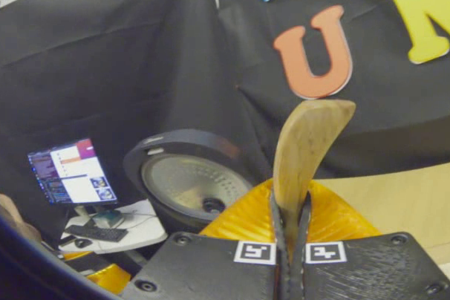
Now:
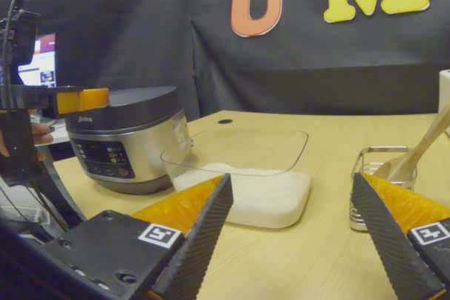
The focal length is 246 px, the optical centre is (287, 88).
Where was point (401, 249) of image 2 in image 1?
on the gripper
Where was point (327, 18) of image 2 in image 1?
[415, 58]
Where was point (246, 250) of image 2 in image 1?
out of view
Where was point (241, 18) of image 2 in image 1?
[302, 77]
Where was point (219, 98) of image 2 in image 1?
hidden
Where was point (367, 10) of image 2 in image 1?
out of view
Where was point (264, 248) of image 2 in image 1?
out of view
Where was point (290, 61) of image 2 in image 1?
[385, 118]
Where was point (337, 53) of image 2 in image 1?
[442, 99]
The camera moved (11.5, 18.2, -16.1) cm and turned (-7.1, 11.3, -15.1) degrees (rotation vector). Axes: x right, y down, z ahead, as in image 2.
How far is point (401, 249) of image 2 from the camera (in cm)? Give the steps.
Match in image 1: it moves with the camera, so can't triangulate
Estimated depth ≈ 6.3 cm
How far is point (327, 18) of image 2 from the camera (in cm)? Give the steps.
Match in image 1: (415, 58)
Lens distortion: too large to triangulate
Estimated depth ≈ 79.9 cm
